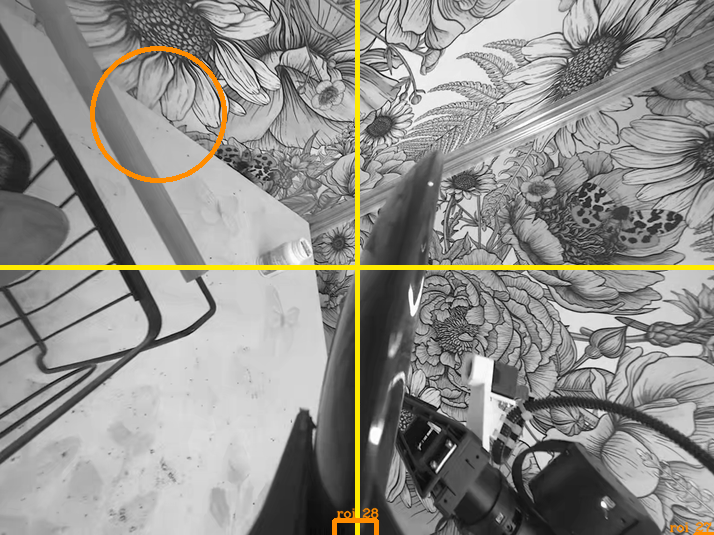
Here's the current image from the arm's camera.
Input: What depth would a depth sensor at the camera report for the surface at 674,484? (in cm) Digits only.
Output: 54.2
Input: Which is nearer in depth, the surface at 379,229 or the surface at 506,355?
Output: surface at 379,229
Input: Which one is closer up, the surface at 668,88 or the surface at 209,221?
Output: surface at 209,221
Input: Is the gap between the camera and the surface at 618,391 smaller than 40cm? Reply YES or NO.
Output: NO
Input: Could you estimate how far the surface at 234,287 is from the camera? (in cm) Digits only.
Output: 51.5
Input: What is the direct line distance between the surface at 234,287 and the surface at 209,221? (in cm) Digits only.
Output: 11.7
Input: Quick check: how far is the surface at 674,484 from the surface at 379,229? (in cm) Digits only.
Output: 75.1
